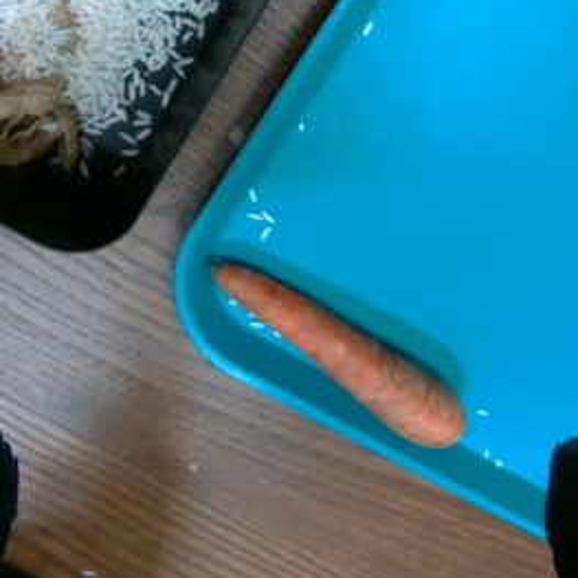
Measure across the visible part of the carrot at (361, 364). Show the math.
Actual size ≈ 12.2 cm
Edges: (227, 264), (458, 437)
Apparent size = √((458 − 227)² + (437 − 264)²) = 289 px
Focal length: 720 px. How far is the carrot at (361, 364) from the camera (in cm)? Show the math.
Depth = focal length × actual size / apparent size = 720 × 12.2 / 289 = 30.4 cm
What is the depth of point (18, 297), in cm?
29.5
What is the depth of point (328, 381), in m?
0.311
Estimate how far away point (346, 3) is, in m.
0.249
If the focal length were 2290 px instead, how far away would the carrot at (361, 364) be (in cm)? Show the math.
Depth = focal length × actual size / apparent size = 2290 × 12.2 / 289 = 96.7 cm
